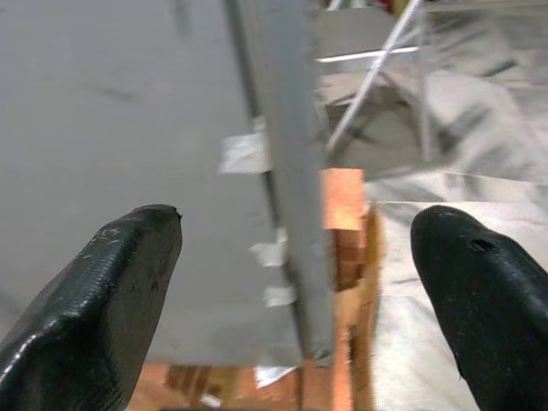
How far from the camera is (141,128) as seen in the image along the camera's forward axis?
0.293 m

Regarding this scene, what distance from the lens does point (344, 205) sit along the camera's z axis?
86.7 cm

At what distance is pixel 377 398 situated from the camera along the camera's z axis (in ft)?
2.485

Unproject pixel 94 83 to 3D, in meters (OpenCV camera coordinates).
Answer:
(-0.130, -0.088, 0.267)

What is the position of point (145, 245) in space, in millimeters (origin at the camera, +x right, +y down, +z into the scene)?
(-27, 8, 77)

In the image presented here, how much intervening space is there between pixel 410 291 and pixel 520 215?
41.0cm

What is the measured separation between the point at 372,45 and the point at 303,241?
763 mm

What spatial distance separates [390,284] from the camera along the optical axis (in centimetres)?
92.9

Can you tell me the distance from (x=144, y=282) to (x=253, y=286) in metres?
0.380

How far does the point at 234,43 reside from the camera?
0.237 meters

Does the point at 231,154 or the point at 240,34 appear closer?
the point at 240,34

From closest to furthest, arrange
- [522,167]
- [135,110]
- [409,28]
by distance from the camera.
[135,110]
[409,28]
[522,167]

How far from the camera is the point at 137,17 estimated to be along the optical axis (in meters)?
0.231

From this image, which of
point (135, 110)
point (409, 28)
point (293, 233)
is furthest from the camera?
point (409, 28)

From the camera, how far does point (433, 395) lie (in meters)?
0.752

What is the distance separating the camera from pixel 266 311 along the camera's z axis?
19.46 inches

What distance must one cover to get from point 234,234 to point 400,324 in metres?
0.633

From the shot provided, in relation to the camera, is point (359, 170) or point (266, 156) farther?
point (359, 170)

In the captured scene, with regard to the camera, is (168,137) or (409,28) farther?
(409,28)

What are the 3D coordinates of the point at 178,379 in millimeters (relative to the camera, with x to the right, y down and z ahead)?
(-182, 331, 704)

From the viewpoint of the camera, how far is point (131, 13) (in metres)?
0.228

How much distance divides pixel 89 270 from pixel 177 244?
41 millimetres
